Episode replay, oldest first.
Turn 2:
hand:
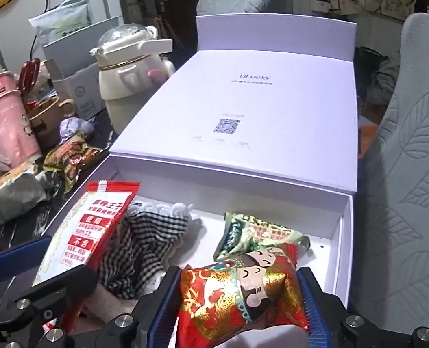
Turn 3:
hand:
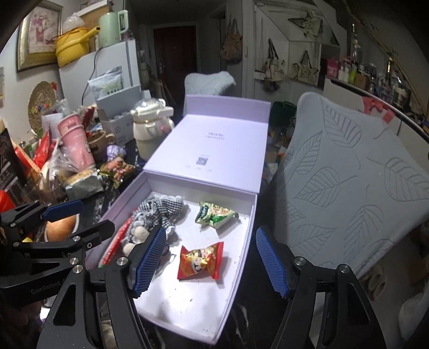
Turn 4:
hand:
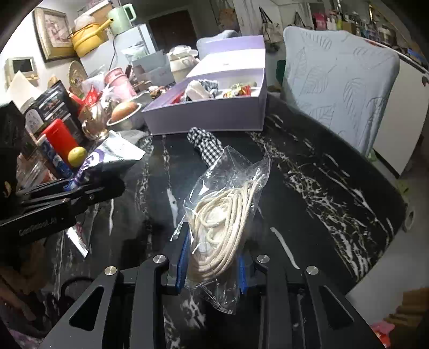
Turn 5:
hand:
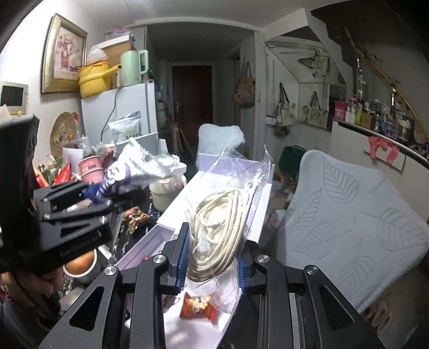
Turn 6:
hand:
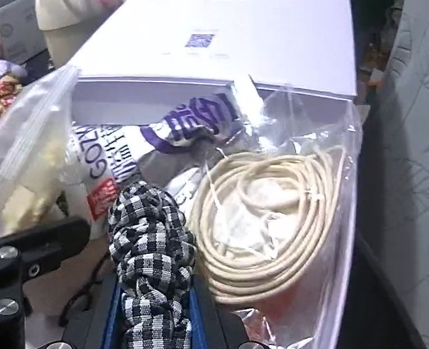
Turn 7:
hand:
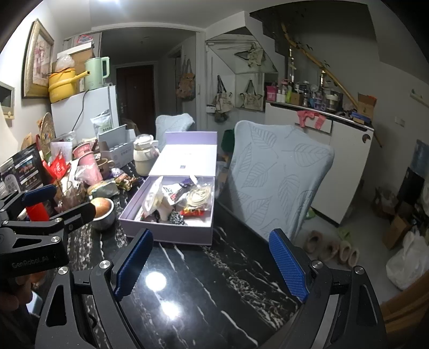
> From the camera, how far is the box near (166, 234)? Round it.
The box near (166, 234) appears at a camera distance of 35 cm.
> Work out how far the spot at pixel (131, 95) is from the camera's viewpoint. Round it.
Along the camera's viewing axis, the spot at pixel (131, 95) is 309 cm out.
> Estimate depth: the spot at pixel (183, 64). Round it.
The depth at the spot at pixel (183, 64) is 204 cm.
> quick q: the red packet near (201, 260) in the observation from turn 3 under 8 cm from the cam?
No
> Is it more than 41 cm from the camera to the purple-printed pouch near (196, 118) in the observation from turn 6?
No
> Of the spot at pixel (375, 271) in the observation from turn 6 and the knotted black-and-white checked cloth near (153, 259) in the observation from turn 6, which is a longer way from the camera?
Of the spot at pixel (375, 271) in the observation from turn 6 and the knotted black-and-white checked cloth near (153, 259) in the observation from turn 6, the more remote from the camera is the spot at pixel (375, 271) in the observation from turn 6.
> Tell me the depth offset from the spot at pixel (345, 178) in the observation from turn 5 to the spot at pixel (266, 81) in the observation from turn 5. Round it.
Along the viewing axis, the spot at pixel (266, 81) in the observation from turn 5 lies beyond the spot at pixel (345, 178) in the observation from turn 5 by 121 cm.
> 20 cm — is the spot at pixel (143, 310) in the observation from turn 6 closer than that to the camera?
Yes
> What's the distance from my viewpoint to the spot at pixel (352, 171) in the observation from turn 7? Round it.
The spot at pixel (352, 171) in the observation from turn 7 has a depth from the camera of 102 cm.
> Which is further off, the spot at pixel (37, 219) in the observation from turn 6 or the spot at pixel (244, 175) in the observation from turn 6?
Seen from the camera, of the spot at pixel (37, 219) in the observation from turn 6 and the spot at pixel (244, 175) in the observation from turn 6 the further one is the spot at pixel (244, 175) in the observation from turn 6.
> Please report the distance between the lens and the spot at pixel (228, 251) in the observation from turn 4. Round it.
The spot at pixel (228, 251) in the observation from turn 4 sits 9 cm from the camera.
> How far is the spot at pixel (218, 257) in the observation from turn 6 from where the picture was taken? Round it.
The camera's distance to the spot at pixel (218, 257) in the observation from turn 6 comes out to 12 cm.
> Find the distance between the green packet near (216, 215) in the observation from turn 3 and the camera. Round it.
The green packet near (216, 215) in the observation from turn 3 sits 27 cm from the camera.
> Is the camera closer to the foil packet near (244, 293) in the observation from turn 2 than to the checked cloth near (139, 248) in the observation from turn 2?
Yes
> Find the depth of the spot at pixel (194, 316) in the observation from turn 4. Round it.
The spot at pixel (194, 316) in the observation from turn 4 sits 10 cm from the camera.
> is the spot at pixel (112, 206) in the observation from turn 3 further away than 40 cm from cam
No
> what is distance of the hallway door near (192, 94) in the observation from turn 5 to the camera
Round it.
The hallway door near (192, 94) in the observation from turn 5 lies at roughly 333 cm from the camera.
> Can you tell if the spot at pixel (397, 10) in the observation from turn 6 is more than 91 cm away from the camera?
Yes
